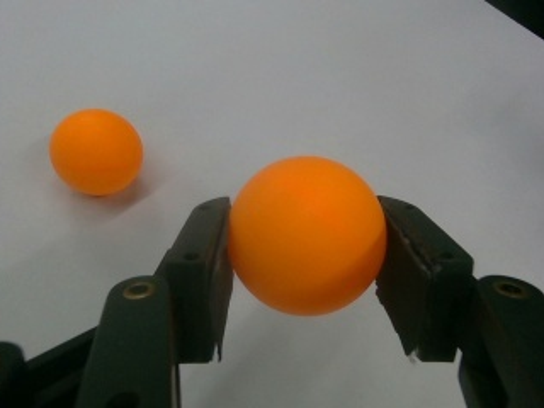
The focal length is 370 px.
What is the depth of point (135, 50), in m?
0.241
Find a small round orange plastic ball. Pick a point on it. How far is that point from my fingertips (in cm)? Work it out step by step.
Where the fingertips would meet: pixel (298, 228), depth ≈ 11.4 cm
Small round orange plastic ball: pixel (96, 145), depth ≈ 15.8 cm
Forward = object depth - fingertip depth = 15.8 - 11.4 = 4.4 cm
Right of the fingertips ≈ -8.3 cm
Down from the fingertips ≈ -3.3 cm
Straight-line distance = √(forward² + right² + down²) = √(4.4² + (-8.3)² + (-3.3)²) = 10.0 cm
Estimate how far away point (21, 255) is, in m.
0.159
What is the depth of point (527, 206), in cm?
25.8
